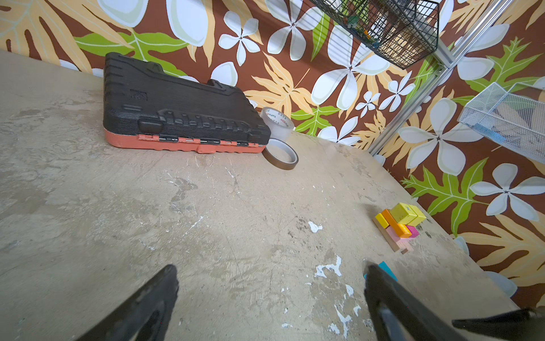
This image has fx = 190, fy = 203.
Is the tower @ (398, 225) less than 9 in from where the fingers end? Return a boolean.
false
